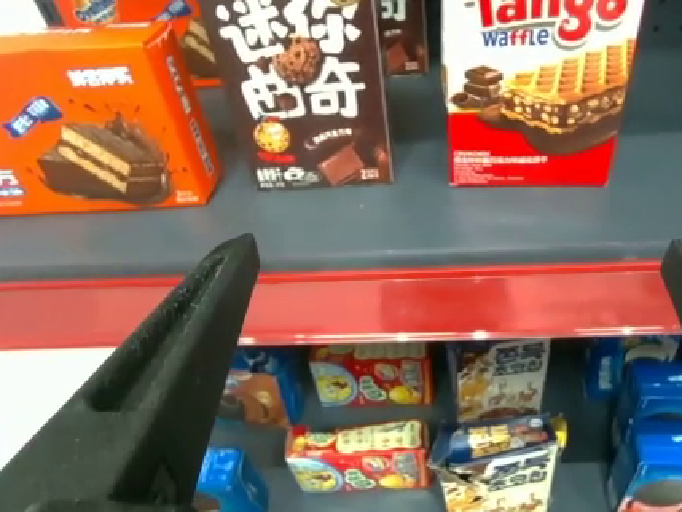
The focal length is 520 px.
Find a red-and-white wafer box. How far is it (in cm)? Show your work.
Pixel: (539, 85)
Opposite edges: (443, 88), (627, 88)
Apparent size = 627 − 443 = 184 px
True size ≈ 9.6 cm
Depth = focal length × true size / apparent size = 520 × 9.6 / 184 = 27.1 cm
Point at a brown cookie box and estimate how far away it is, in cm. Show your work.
Pixel: (301, 85)
Opposite edges: (228, 92), (383, 79)
Apparent size = √((383 − 228)² + (92 − 79)²) = 156 px
True size ≈ 8.6 cm
Depth = focal length × true size / apparent size = 520 × 8.6 / 156 = 28.7 cm
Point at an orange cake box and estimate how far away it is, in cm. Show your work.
Pixel: (61, 118)
Opposite edges: (58, 30), (67, 210)
Apparent size = √((67 − 58)² + (210 − 30)²) = 180 px
True size ≈ 10.2 cm
Depth = focal length × true size / apparent size = 520 × 10.2 / 180 = 29.5 cm
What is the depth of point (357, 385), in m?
0.64
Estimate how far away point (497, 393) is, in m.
0.59
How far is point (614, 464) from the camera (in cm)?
53.6
